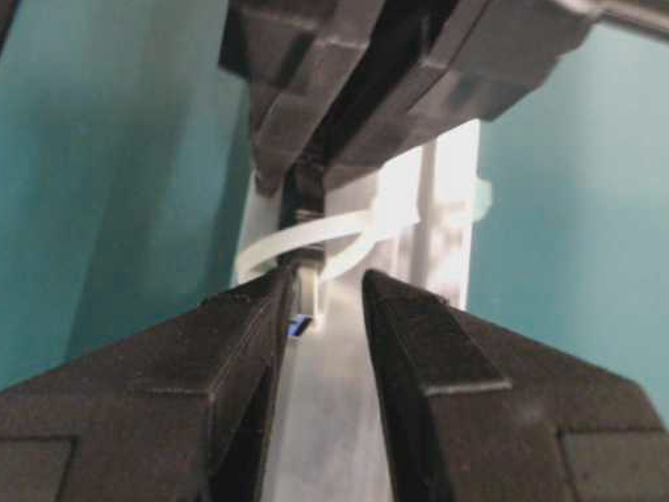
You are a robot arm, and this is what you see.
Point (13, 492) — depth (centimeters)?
approx. 7.1 cm
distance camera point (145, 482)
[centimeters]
approx. 7.2 cm
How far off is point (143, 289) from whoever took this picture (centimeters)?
approx. 23.4 cm
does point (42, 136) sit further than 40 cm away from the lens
no
